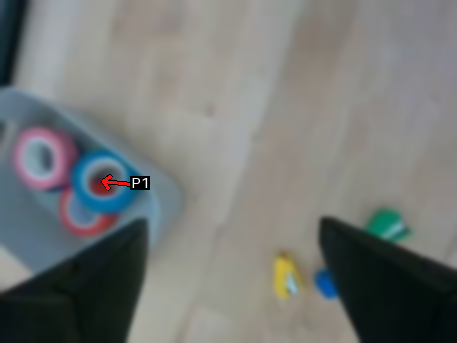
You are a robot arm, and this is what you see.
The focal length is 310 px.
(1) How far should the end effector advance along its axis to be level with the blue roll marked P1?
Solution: 0.213 m
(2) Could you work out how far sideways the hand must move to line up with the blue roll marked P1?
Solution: Left: 0.120 m
